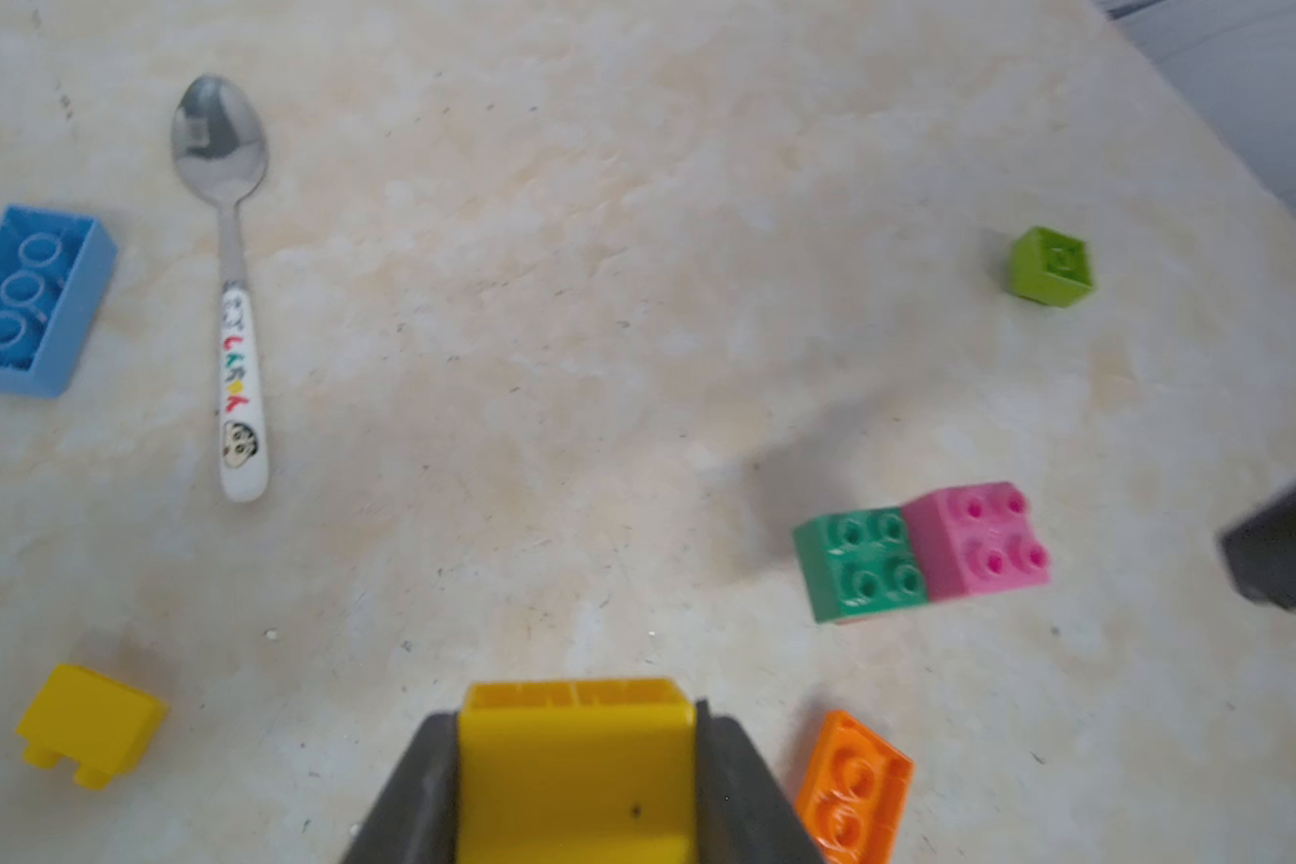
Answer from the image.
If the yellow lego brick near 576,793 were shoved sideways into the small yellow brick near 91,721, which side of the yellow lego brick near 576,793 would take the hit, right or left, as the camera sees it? Left.
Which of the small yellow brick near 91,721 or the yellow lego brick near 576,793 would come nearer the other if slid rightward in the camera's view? The small yellow brick.
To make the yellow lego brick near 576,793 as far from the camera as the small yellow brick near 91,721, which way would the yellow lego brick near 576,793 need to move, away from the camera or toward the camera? Away from the camera.
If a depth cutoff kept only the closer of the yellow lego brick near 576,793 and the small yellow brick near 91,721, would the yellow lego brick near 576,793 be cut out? No.
